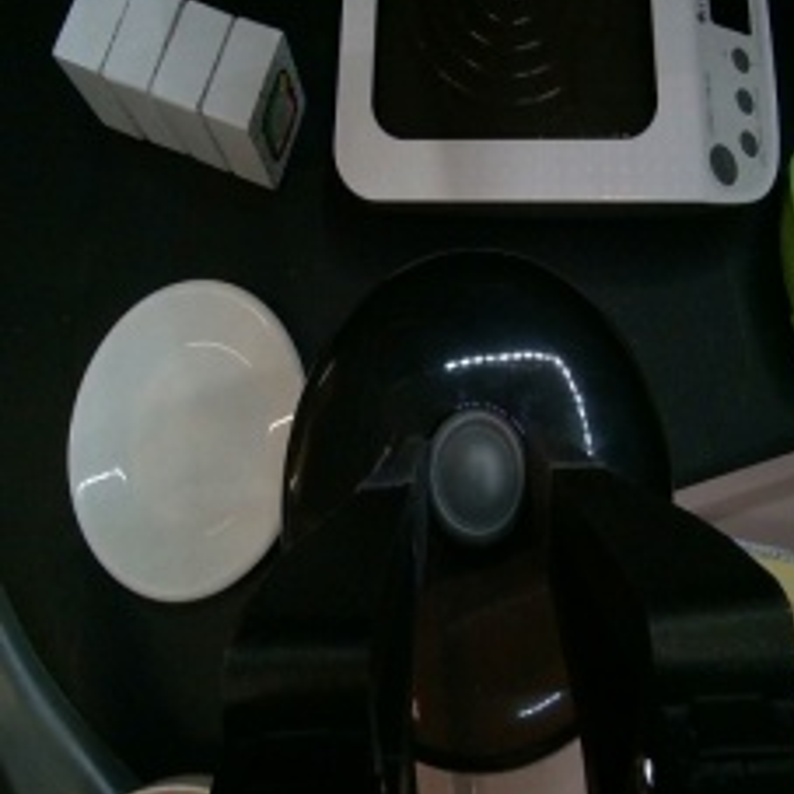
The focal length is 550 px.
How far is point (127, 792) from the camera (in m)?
0.199
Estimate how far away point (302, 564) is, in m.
0.085
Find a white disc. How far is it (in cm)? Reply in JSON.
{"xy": [197, 438], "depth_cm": 23.6}
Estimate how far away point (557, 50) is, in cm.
23.0
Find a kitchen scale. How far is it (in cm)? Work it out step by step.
Location: (543, 75)
Endpoints: (341, 76), (771, 76)
Size in pixels = 771 − 341 = 430 px
Physical size ≈ 17.9 cm
Depth = focal length × physical size / size in pixels = 550 × 17.9 / 430 = 22.9 cm
